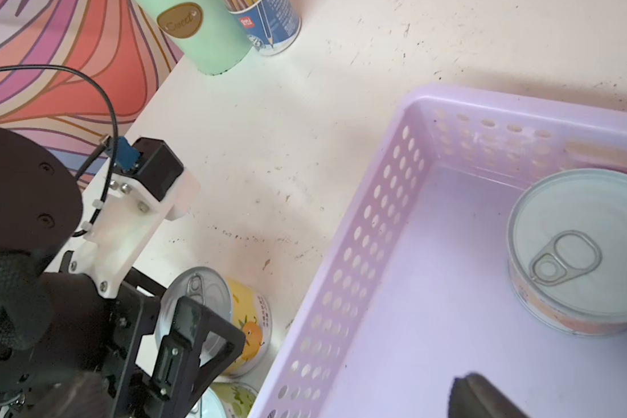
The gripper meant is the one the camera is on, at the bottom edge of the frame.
State whether the flat pale-lidded can seen at x=599, y=253 appears left or right of the gripper. right
How much approach distance remains between the fingertips and the flat pale-lidded can seen at x=599, y=253 in m? around 0.097 m
